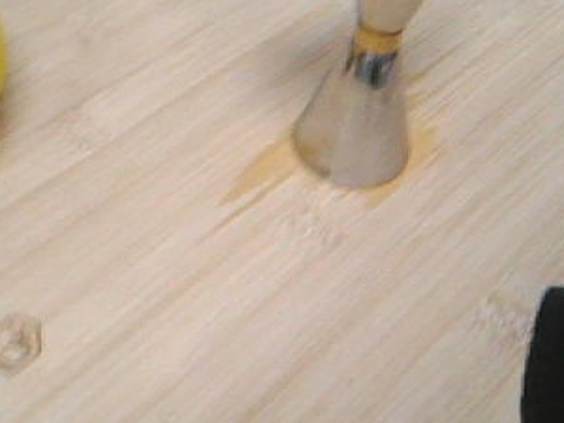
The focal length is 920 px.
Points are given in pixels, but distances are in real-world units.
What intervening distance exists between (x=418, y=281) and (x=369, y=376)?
37 mm

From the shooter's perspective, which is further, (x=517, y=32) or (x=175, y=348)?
(x=517, y=32)

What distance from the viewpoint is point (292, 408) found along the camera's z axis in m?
0.266

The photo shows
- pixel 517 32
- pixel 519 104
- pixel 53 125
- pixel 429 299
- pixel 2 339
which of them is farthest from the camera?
pixel 517 32

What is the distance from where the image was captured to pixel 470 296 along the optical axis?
29.4 cm

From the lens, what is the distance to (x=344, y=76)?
295 millimetres

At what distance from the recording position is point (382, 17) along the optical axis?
26.6 cm

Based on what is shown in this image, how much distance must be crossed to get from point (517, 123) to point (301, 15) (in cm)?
9.2

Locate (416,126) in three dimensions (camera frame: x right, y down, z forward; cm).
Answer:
(4.8, -3.0, 33.4)

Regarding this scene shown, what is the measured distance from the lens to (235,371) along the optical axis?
271 mm

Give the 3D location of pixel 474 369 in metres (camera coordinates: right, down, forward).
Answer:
(0.054, 0.044, 0.280)

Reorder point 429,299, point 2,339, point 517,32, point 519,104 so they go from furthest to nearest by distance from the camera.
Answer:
point 517,32, point 519,104, point 429,299, point 2,339

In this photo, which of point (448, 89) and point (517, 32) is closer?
point (448, 89)

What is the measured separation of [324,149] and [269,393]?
3.33 inches

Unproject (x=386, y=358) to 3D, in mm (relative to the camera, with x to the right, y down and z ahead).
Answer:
(29, 41, 279)

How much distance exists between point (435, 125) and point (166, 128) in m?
0.096

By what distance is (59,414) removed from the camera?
0.257 meters

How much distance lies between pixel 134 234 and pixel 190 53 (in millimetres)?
86

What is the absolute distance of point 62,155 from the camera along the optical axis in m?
0.310

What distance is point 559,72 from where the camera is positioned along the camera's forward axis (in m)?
0.357

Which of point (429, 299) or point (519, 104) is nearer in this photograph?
point (429, 299)

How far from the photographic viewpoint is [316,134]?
311 millimetres

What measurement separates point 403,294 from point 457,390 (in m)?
0.032
